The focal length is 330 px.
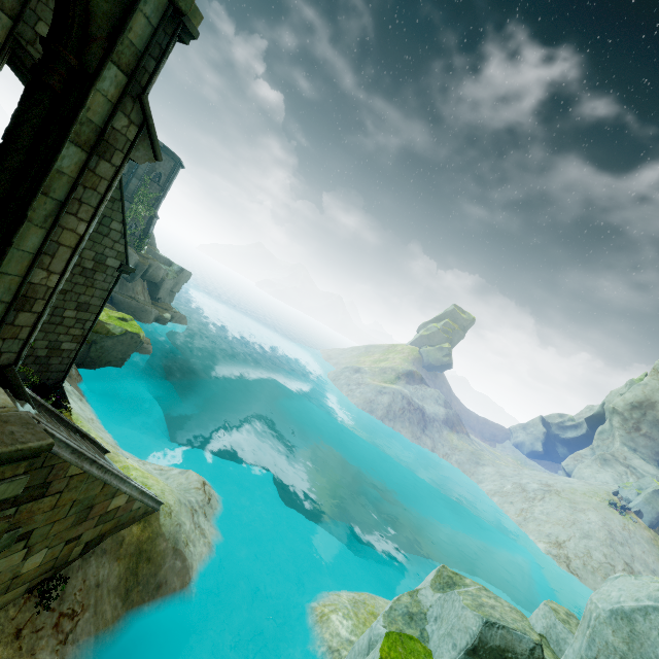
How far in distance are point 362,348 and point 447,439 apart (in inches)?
1370

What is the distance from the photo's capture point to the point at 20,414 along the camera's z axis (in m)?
5.09

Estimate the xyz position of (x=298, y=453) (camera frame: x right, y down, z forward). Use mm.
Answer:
(-3384, 13368, 35500)

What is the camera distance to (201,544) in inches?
422

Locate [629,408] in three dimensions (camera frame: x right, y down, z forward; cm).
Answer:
(4082, 1071, 4481)

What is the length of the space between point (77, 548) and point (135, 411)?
12224mm

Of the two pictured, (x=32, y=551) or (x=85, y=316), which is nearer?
(x=32, y=551)

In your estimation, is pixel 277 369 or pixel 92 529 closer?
pixel 92 529

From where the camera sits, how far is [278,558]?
41.8ft

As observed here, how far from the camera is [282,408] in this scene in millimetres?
41000

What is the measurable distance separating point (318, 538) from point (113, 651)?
9123 mm

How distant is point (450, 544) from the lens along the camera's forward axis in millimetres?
28781

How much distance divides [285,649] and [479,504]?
33.9 meters

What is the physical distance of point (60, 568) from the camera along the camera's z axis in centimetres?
717

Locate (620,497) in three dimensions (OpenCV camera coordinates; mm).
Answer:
(30981, 17931, 35094)

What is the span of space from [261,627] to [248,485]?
21.4ft

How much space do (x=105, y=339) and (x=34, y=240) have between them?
1297 centimetres

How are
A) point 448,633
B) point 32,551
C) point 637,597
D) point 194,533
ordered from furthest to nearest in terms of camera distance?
point 194,533 > point 448,633 > point 32,551 > point 637,597

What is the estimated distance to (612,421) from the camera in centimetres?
4547

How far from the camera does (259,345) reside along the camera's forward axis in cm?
7594

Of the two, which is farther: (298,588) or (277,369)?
(277,369)

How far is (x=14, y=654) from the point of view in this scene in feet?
20.4

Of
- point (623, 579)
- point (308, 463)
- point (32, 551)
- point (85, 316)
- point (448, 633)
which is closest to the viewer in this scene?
point (623, 579)
